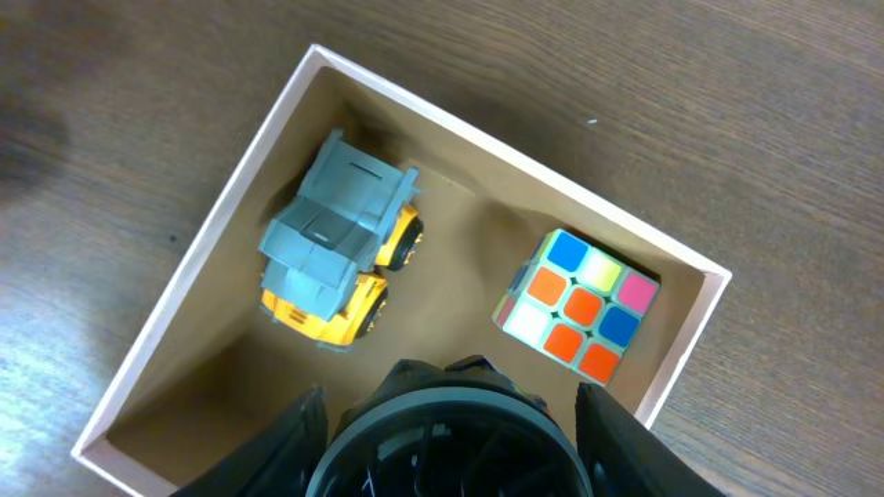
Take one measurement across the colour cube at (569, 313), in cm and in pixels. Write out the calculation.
Actual span ≈ 5.4 cm
Opposite edges: (547, 354), (604, 253)
Apparent span = √((604 − 547)² + (354 − 253)²) = 116 px
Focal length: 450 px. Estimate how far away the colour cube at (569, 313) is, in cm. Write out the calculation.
Depth = focal length × actual span / apparent span = 450 × 5.4 / 116 = 20.9 cm
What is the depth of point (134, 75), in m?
0.290
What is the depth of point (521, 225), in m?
0.270
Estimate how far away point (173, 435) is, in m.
0.211
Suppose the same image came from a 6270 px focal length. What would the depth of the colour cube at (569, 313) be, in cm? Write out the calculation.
Depth = focal length × actual span / apparent span = 6270 × 5.4 / 116 = 291.9 cm
